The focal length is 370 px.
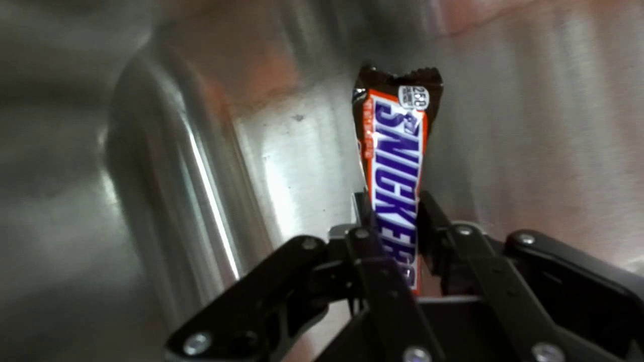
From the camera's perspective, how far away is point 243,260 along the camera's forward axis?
0.641 feet

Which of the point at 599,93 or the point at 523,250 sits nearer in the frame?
the point at 523,250

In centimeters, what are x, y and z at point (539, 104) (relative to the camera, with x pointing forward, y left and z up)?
(16.5, -9.5, 3.5)

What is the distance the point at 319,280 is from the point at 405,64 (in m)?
0.11

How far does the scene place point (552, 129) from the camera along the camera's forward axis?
0.17 meters

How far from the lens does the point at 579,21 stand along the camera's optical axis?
158mm

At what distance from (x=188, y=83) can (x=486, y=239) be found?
158mm

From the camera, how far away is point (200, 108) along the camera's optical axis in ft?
0.62

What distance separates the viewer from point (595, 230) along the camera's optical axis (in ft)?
0.54

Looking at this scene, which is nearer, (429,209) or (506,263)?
(506,263)

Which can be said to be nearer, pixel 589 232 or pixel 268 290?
pixel 268 290

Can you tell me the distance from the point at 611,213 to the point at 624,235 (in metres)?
0.01

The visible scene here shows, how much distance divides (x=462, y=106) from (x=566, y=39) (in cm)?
5.0

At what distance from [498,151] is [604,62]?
5.6 cm

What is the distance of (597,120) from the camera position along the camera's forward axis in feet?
0.53

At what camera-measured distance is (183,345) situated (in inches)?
3.21

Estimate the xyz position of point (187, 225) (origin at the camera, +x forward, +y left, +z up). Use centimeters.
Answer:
(20.0, 7.5, -2.3)

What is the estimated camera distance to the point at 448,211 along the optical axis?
0.581ft

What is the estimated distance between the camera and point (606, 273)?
0.343 ft

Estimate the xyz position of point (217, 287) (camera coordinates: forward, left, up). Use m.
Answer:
(0.199, 0.058, -0.057)
